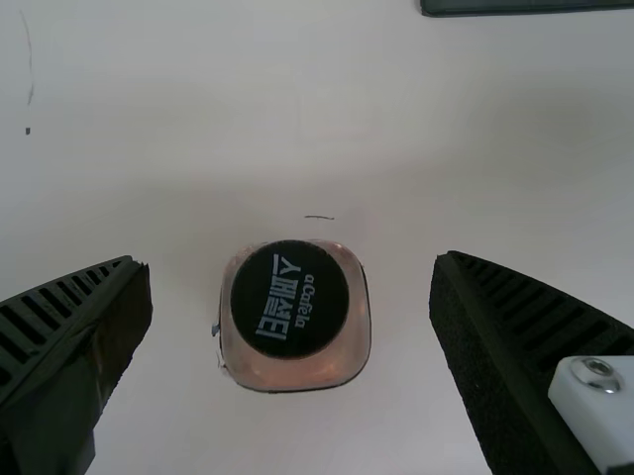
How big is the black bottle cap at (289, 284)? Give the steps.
Actual size ≈ 3.7 cm
Opposite edges: (289, 240), (289, 357)
Size in pixels = 357 − 240 = 117 px
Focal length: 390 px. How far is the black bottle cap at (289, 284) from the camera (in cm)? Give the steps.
Depth = focal length × actual size ÷ size in pixels = 390 × 3.7 ÷ 117 = 12.3 cm
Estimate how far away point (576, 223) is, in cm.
30.8
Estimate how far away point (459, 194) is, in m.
0.313
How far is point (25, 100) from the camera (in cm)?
33.0
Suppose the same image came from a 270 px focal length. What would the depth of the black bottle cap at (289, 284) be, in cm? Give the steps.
Depth = focal length × actual size ÷ size in pixels = 270 × 3.7 ÷ 117 = 8.5 cm
